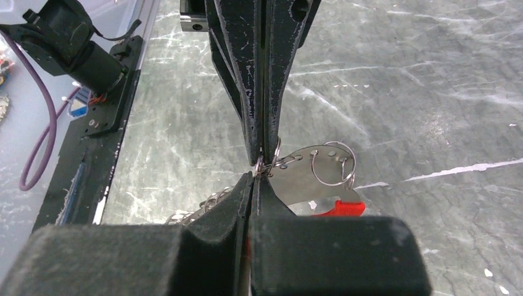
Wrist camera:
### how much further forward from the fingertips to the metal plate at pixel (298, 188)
~31 millimeters

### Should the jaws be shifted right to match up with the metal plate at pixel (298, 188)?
yep

